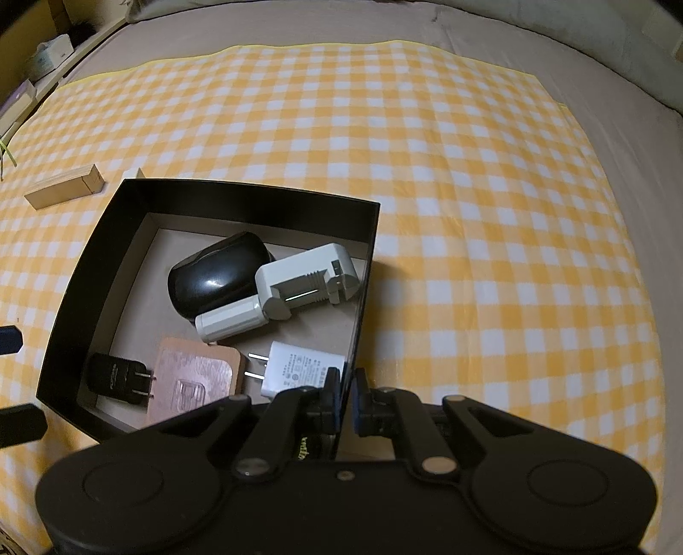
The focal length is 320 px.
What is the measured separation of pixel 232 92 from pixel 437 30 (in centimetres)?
41.4

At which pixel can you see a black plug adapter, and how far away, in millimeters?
[118, 378], 172 millimeters

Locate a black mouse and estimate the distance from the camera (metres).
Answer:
[218, 273], 0.203 metres

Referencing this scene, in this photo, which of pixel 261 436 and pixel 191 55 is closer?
pixel 261 436

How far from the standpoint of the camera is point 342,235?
21.8cm

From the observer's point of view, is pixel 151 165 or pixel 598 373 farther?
pixel 151 165

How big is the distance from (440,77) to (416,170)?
196 mm

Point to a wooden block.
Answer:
(64,188)

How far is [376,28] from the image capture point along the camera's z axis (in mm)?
418

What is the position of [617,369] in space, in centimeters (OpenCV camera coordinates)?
(24.8, 6.7, 21.0)

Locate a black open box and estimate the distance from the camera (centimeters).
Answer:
[265, 194], 19.4 centimeters

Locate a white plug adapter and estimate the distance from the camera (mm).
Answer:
[299,367], 186 mm

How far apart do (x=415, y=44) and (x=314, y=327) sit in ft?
1.497

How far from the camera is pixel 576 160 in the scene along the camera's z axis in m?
0.310

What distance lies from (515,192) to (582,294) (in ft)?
0.393

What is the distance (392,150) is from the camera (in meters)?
0.287

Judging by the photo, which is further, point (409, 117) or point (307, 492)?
point (409, 117)

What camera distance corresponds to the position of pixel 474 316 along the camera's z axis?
0.741 feet

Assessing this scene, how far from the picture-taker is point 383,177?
0.274 m

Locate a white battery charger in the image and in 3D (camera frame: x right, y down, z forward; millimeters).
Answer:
(295,286), at (-32, -6, 188)

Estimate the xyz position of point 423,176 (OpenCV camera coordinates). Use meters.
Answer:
(0.070, -0.111, 0.275)

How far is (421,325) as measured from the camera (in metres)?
0.222

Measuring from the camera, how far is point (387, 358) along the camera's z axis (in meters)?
0.213
